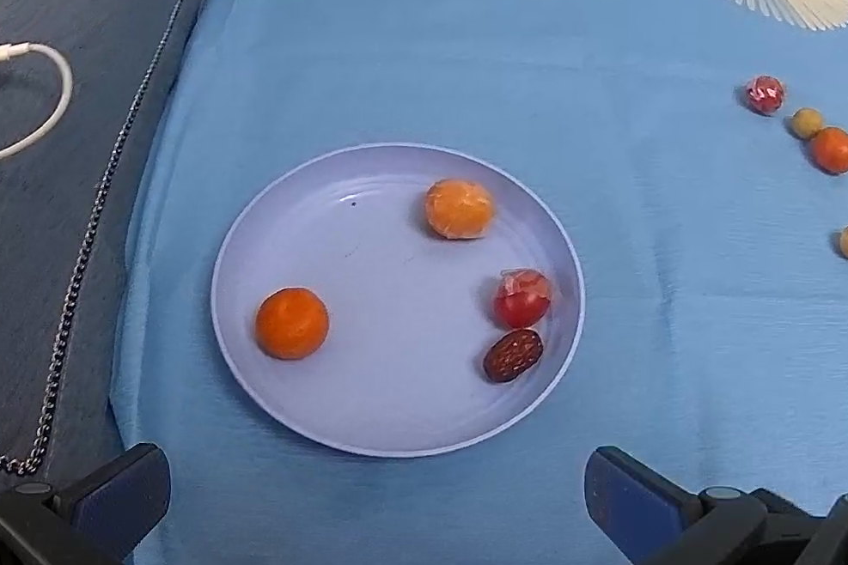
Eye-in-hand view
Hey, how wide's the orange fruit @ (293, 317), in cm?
3.7 centimetres
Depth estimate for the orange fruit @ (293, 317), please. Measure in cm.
31.9 centimetres
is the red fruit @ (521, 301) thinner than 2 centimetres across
nope
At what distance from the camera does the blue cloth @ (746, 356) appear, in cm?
33.0 centimetres
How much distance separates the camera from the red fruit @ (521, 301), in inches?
13.0 inches
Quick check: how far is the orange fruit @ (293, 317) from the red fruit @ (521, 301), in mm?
119 millimetres
